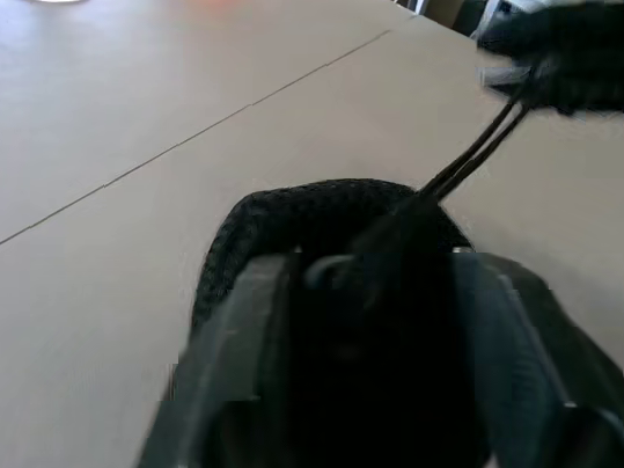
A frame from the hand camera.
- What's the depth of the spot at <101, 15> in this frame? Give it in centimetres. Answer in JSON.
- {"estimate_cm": 32.8}
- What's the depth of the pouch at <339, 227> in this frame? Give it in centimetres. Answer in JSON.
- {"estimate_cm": 10.1}
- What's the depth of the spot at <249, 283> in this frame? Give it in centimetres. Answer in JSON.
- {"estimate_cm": 8.2}
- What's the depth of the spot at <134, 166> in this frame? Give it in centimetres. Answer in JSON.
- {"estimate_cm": 22.8}
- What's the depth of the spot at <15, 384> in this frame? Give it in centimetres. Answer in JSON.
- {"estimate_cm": 14.4}
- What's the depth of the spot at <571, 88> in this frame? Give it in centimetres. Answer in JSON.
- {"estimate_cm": 16.2}
